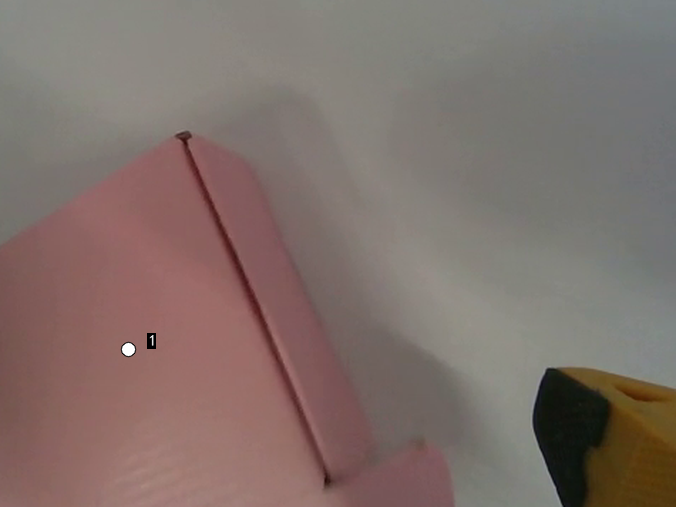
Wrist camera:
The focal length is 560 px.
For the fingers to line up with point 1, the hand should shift 0.036 m left.
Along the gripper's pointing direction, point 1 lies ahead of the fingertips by 0.046 m.
